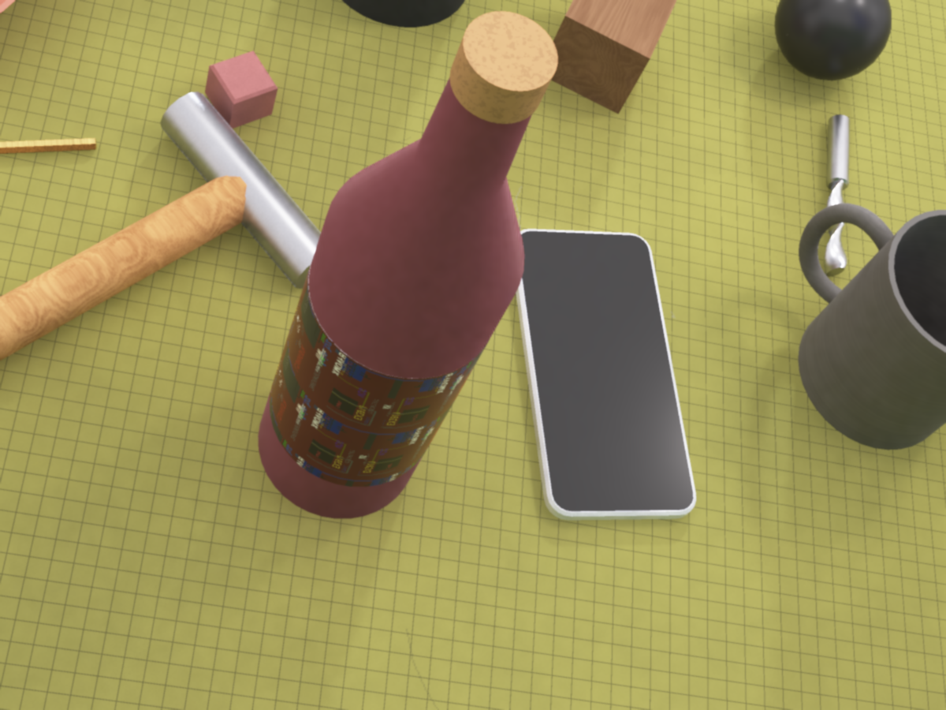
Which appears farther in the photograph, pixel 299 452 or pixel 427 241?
pixel 299 452

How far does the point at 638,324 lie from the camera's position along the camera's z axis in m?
0.784

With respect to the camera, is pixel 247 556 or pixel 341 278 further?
pixel 247 556

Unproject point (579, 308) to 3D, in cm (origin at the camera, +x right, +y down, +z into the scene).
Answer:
(5.5, -2.4, 77.9)

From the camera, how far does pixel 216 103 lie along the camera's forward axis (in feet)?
2.564

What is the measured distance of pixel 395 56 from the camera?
0.833m

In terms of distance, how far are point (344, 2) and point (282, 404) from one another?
29.0 cm

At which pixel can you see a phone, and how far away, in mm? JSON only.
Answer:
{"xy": [601, 379], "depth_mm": 763}

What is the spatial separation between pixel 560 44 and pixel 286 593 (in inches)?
13.41

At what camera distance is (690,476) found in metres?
0.751

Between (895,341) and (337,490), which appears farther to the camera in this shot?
(895,341)

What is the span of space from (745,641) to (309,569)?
212 millimetres

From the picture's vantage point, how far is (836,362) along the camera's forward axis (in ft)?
2.529

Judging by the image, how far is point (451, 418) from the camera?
2.430ft

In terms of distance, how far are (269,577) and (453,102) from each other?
11.32 inches

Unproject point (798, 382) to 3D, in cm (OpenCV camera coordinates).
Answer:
(17.3, 1.4, 80.3)

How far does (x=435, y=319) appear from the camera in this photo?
53.8 cm

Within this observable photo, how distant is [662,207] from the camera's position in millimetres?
833
